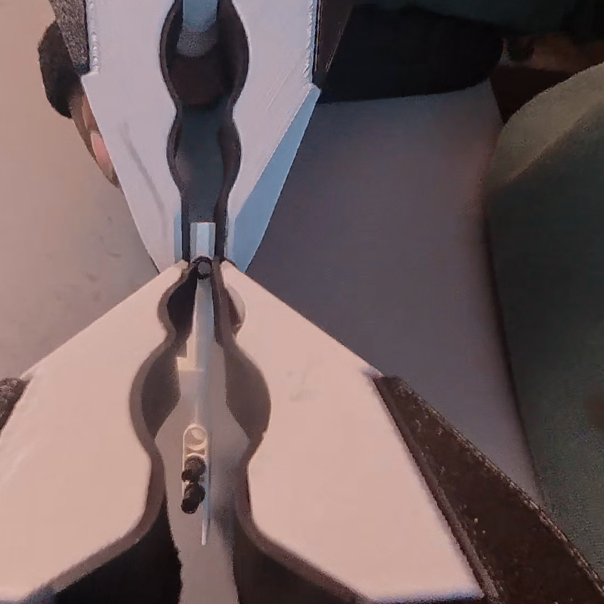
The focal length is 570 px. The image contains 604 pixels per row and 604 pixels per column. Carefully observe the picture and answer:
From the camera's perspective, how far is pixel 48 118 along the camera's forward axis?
0.243m

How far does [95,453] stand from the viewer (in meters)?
0.077

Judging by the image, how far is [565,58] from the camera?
1.241 feet

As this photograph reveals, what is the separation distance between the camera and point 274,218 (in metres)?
0.255

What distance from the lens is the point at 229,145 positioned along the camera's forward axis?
0.531ft

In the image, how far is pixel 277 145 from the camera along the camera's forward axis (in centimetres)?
15.8
